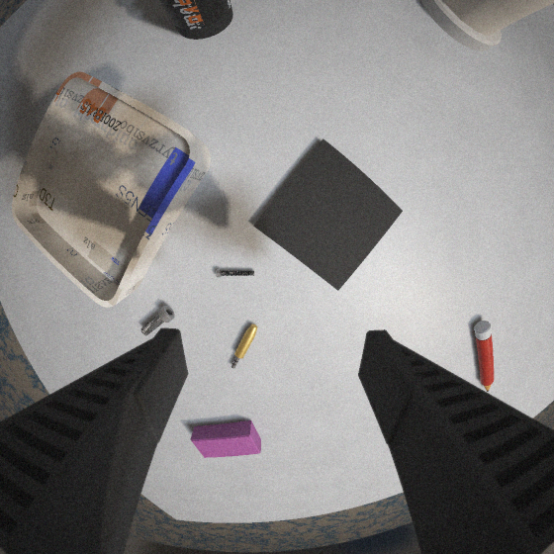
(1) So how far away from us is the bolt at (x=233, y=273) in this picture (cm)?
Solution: 17.6 cm.
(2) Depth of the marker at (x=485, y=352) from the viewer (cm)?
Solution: 19.1 cm.
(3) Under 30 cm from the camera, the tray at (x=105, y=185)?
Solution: Yes.
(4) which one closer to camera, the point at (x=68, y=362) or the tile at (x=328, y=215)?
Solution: The tile at (x=328, y=215).
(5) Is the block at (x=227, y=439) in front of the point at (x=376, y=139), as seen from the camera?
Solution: No.
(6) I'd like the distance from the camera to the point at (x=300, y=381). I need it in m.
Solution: 0.209 m.
